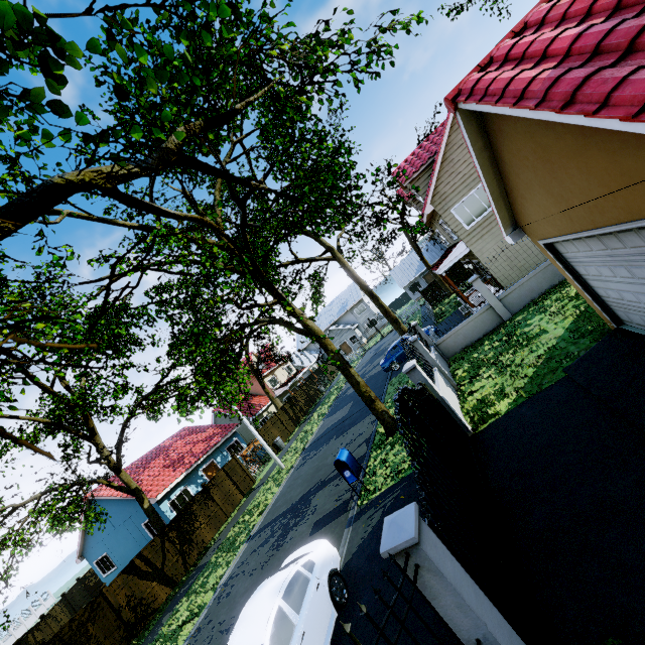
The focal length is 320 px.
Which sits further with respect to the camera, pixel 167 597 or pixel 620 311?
pixel 167 597

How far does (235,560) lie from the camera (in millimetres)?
13508

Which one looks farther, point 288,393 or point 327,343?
point 288,393

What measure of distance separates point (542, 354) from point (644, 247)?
5.53m

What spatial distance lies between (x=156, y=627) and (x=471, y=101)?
19.9 meters

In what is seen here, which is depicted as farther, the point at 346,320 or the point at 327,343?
the point at 346,320

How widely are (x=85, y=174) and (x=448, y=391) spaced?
34.9ft

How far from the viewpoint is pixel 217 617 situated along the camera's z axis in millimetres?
10430

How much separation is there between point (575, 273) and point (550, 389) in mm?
2749

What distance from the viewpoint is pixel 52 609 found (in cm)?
2305

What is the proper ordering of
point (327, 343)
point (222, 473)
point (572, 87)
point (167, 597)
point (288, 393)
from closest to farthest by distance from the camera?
1. point (572, 87)
2. point (327, 343)
3. point (167, 597)
4. point (222, 473)
5. point (288, 393)

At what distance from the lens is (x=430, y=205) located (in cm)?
1706

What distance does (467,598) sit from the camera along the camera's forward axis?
314cm

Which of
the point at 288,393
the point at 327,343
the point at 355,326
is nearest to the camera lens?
the point at 327,343

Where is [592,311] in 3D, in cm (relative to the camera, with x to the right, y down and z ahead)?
(788, -31, 943)

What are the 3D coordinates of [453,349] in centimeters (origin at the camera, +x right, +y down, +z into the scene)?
(606, 124, 1498)

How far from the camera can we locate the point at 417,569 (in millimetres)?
3117

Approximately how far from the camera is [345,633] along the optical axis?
2125mm

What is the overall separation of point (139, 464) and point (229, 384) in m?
22.1

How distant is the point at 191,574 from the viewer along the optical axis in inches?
611

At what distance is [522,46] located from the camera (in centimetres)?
424

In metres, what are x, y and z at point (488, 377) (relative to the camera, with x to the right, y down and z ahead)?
(5.49, 1.82, 10.68)

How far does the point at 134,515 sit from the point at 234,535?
447 inches
